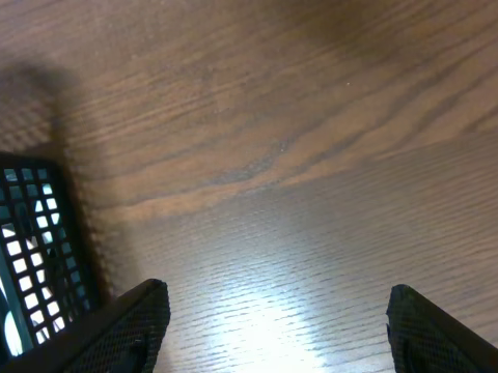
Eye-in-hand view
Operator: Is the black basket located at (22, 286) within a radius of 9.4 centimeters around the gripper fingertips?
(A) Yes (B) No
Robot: (B)
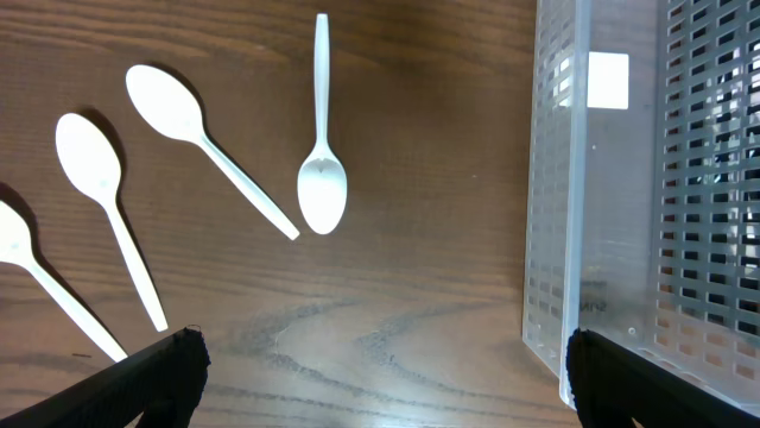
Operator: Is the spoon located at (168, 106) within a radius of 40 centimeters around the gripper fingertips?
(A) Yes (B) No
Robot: (A)
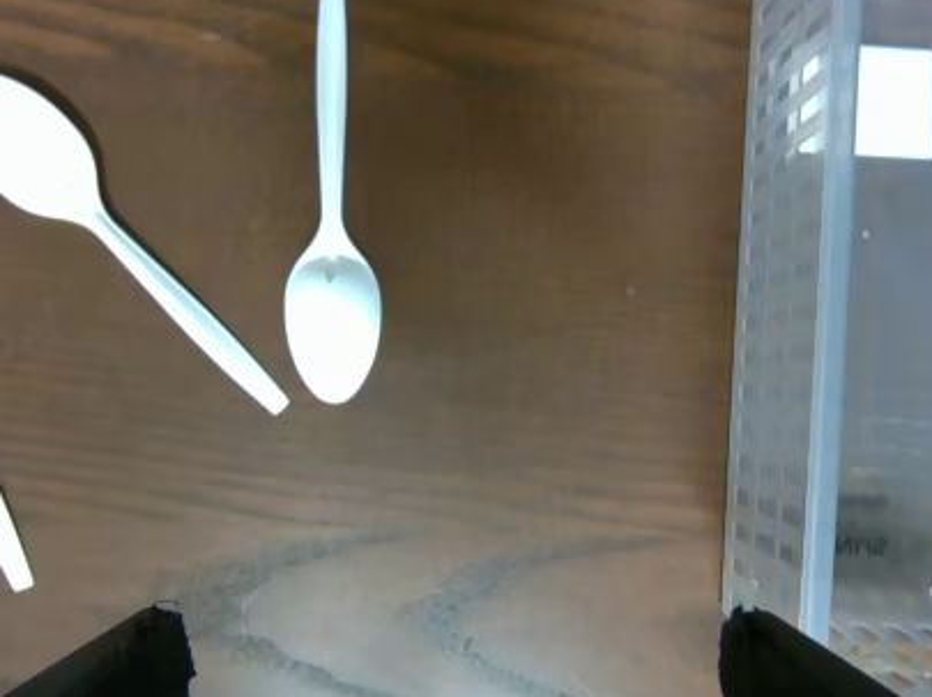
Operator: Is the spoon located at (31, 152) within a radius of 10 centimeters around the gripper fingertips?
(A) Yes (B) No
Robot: (B)
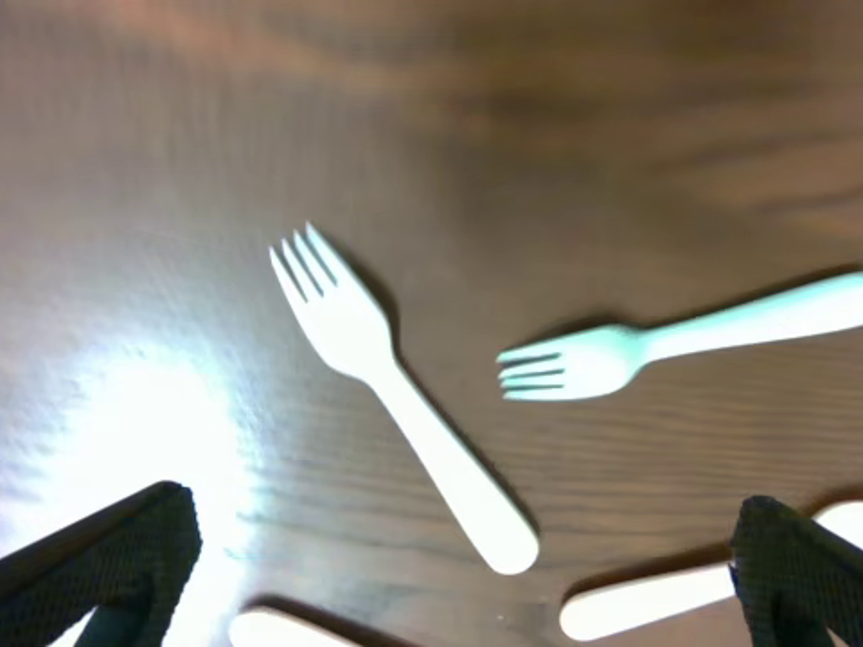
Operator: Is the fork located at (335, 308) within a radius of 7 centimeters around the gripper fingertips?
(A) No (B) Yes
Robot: (A)
